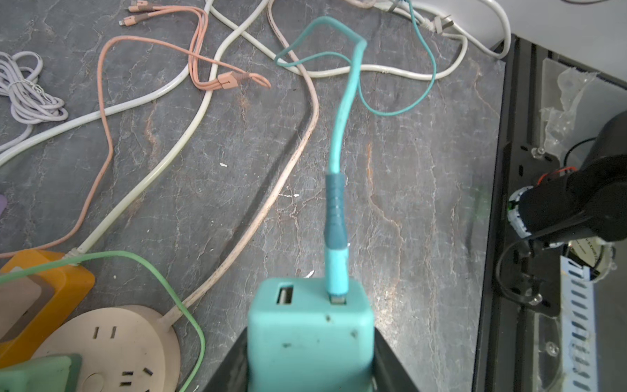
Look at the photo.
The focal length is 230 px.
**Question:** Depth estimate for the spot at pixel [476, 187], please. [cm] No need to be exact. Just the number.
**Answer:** 30

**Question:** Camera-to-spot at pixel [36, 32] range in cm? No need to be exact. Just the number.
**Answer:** 29

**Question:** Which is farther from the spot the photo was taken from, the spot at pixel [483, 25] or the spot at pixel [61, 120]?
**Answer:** spot at pixel [483, 25]

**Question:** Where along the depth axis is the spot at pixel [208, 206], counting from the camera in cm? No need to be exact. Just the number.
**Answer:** 25

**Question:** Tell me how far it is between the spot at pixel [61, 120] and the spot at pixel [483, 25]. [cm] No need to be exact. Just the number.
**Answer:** 60

